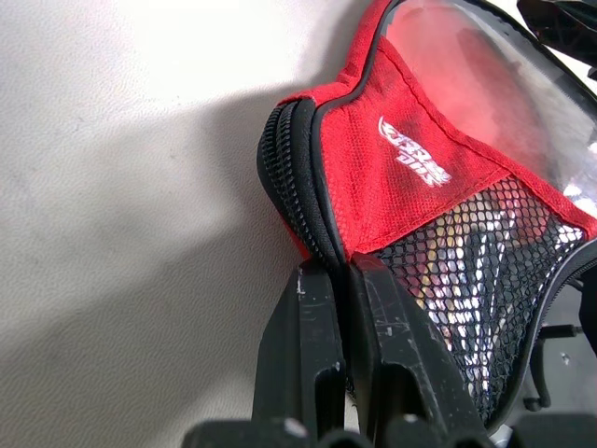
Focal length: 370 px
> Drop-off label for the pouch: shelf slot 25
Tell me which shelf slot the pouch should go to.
The pouch should go to shelf slot 25.
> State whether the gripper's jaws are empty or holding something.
Holding something.
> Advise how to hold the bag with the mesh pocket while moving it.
Grip its edge firmly without snagging the mesh.
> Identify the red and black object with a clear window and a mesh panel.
It is a zippered bag or pouch.
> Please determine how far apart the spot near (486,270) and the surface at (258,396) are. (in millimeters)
93 millimeters
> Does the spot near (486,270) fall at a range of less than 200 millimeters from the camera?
yes
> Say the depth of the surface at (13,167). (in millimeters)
93 millimeters
